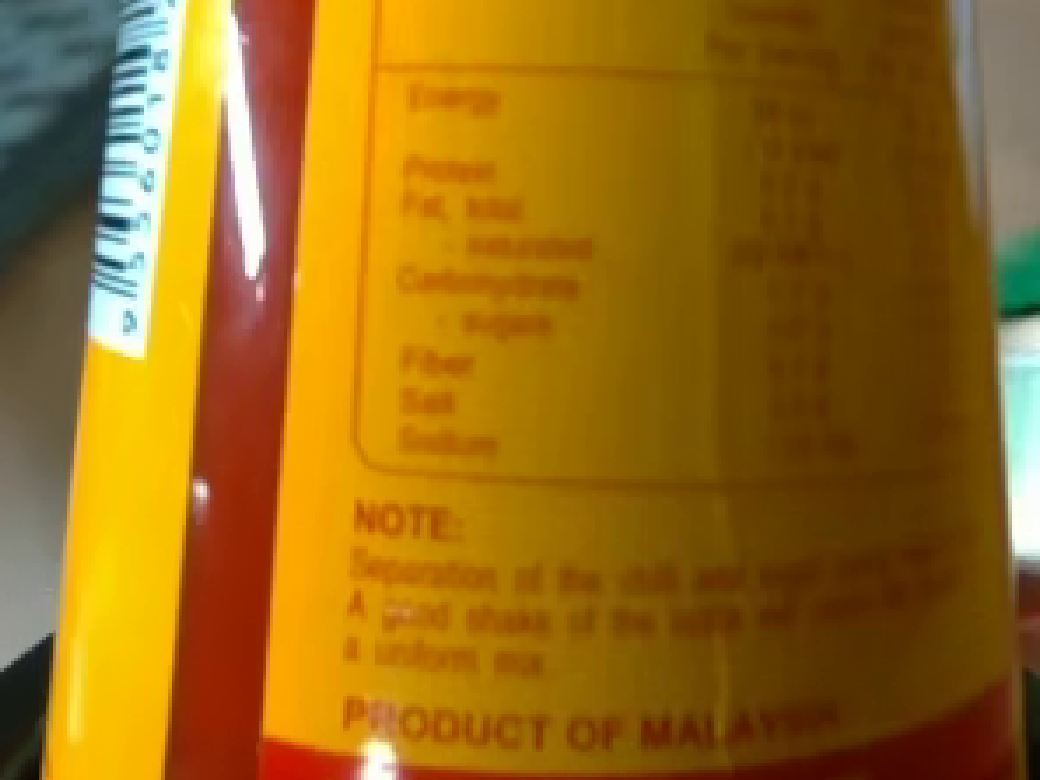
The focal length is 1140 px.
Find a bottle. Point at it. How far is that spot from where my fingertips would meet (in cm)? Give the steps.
Where the fingertips would meet: pixel (523, 643), depth ≈ 9.5 cm
Bottle: pixel (541, 564), depth ≈ 5.4 cm
Forward = object depth - fingertip depth = 5.4 - 9.5 = -4.1 cm
Right of the fingertips ≈ 0.1 cm
Down from the fingertips ≈ -1.9 cm
Distance = sqrt(forward^2 + right^2 + down^2) = sqrt((-4.1)^2 + 0.1^2 + (-1.9)^2) = 4.5 cm
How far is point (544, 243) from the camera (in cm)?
5.6
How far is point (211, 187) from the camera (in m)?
0.061
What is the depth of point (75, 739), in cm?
6.2
